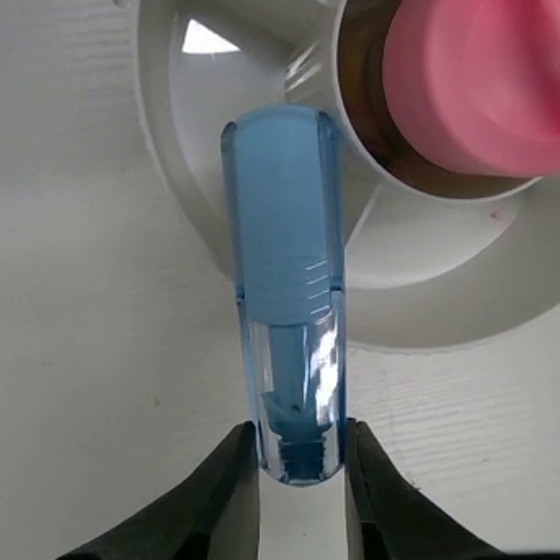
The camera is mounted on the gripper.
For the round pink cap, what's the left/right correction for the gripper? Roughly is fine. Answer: right: 36 mm
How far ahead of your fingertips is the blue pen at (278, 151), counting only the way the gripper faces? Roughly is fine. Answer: 41 mm
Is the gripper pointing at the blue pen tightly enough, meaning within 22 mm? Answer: no
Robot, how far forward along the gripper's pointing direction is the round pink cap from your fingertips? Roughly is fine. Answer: 19 mm
